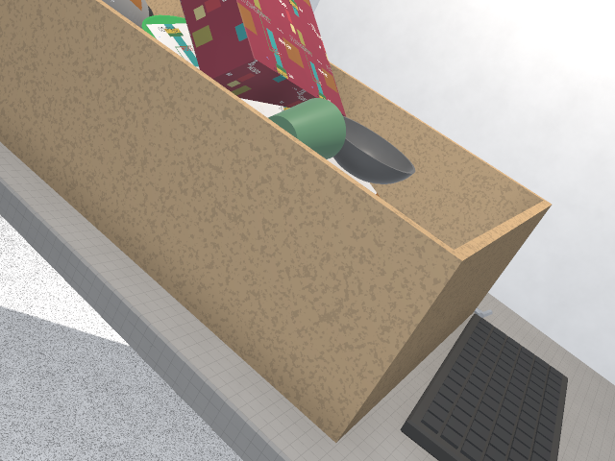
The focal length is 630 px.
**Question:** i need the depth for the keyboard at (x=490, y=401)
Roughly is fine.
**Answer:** The depth is 0.60 m.

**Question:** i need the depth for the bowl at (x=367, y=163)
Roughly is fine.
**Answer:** The depth is 0.68 m.

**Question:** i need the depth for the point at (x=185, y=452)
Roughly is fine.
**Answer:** The depth is 1.48 m.

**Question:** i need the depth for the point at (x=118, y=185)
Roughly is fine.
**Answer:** The depth is 0.54 m.

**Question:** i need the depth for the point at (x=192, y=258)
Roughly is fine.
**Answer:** The depth is 0.51 m.

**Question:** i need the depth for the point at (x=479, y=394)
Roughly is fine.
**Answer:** The depth is 0.60 m.

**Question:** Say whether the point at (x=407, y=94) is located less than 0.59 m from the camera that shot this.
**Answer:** No

